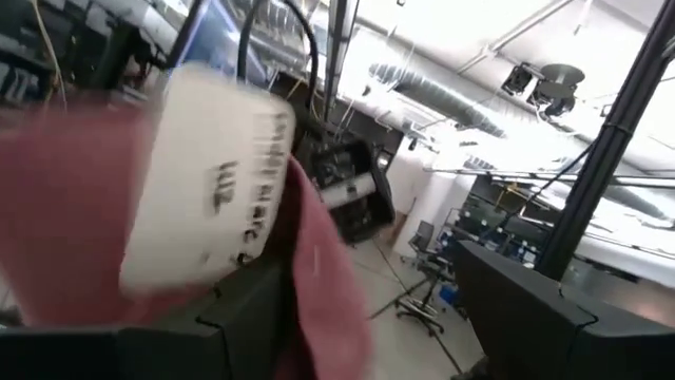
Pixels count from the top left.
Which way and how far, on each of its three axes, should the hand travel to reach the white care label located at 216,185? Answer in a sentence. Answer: Move the gripper 4.0 cm left, 2.9 cm up and 1.8 cm back.
